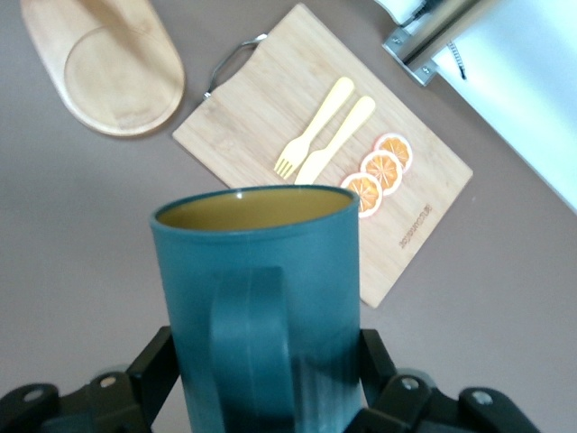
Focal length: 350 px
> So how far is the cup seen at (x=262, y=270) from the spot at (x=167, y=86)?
About 37.8 centimetres, straight-line.
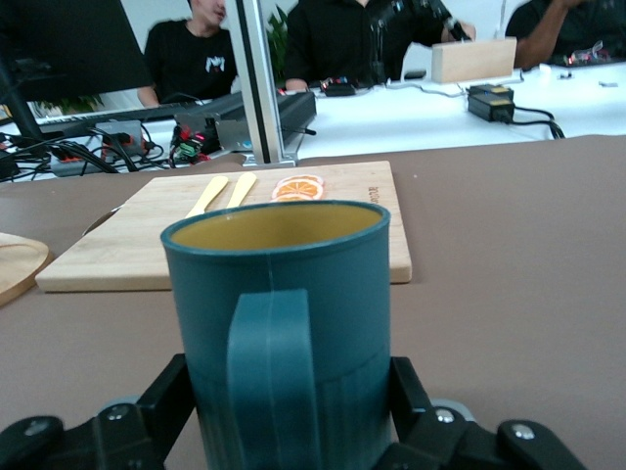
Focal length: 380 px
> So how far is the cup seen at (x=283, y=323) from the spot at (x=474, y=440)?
About 6.4 centimetres, straight-line.
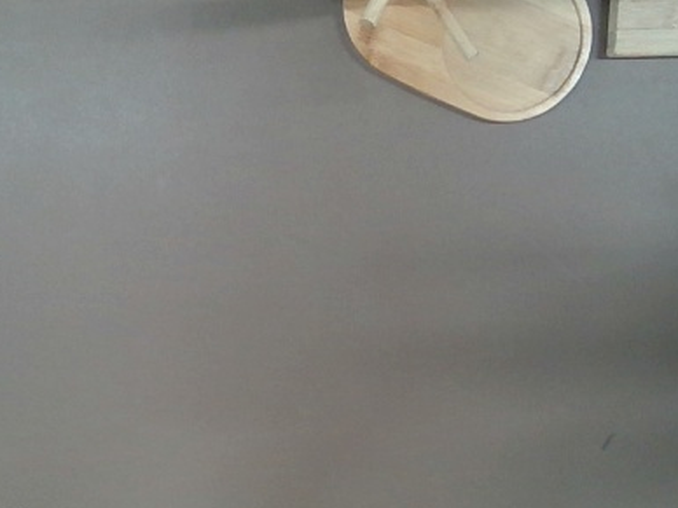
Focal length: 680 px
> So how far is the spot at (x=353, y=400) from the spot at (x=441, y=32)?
About 34.4 centimetres, straight-line.
